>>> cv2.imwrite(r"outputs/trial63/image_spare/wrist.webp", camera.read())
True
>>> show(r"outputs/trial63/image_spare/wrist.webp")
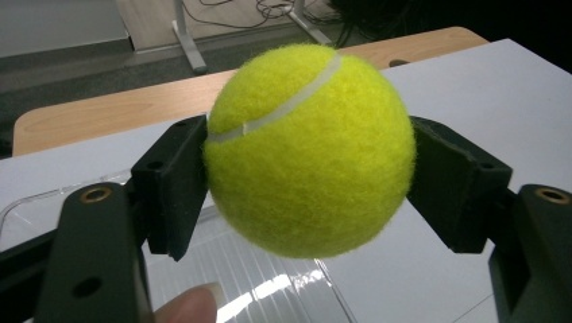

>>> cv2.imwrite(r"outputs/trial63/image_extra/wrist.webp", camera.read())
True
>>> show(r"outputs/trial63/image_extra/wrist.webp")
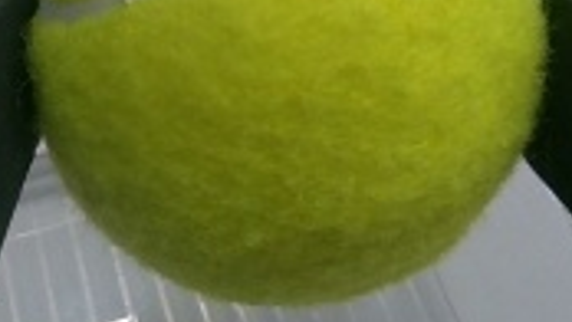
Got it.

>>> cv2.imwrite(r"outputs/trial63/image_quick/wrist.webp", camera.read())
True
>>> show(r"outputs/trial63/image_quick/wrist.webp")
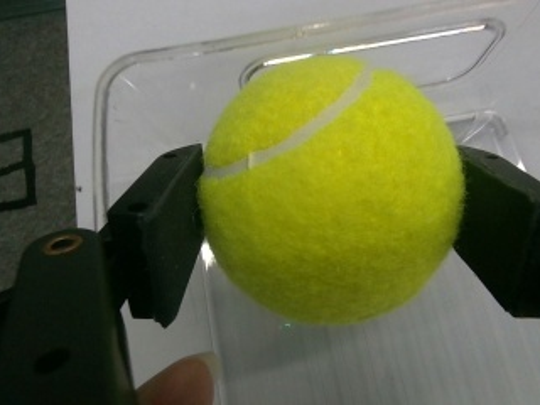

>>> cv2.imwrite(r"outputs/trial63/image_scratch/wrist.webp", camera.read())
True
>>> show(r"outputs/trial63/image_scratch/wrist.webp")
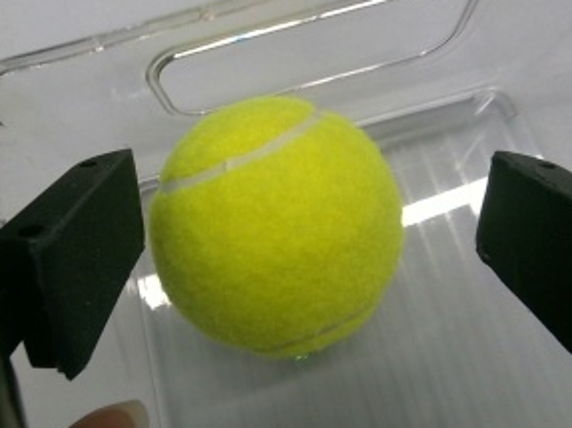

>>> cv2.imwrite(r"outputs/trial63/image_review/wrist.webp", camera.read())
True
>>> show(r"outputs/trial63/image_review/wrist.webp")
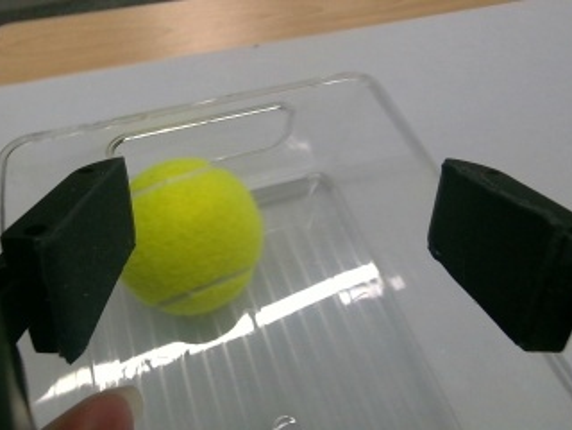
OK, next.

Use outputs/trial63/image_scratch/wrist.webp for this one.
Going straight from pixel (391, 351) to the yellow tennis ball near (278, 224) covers 7 cm.
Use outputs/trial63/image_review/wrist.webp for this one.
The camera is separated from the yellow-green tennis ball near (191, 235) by 14 cm.
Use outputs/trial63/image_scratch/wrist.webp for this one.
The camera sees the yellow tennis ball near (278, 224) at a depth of 10 cm.
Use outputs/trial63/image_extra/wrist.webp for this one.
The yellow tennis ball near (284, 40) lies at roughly 6 cm from the camera.
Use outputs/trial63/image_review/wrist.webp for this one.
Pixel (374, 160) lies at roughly 25 cm from the camera.
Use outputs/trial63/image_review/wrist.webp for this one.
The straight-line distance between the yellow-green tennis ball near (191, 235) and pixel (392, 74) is 22 cm.
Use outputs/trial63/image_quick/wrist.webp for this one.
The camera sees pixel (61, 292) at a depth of 6 cm.
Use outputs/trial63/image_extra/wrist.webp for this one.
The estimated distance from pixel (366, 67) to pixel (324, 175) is 1 cm.
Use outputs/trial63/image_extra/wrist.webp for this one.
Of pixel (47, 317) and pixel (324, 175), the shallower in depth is pixel (324, 175).
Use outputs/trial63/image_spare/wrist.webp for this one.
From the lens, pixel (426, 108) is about 40 cm away.
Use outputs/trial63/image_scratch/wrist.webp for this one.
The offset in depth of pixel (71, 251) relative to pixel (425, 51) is -10 cm.
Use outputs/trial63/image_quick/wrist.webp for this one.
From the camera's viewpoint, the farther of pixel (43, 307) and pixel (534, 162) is pixel (534, 162).
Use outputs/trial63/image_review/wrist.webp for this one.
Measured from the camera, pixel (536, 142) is 28 cm away.
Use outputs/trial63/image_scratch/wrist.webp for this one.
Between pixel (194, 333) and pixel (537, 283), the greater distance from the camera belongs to pixel (194, 333).
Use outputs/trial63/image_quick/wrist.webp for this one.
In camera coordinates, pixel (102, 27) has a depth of 20 cm.
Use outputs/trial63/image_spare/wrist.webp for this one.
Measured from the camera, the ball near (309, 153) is 6 cm away.
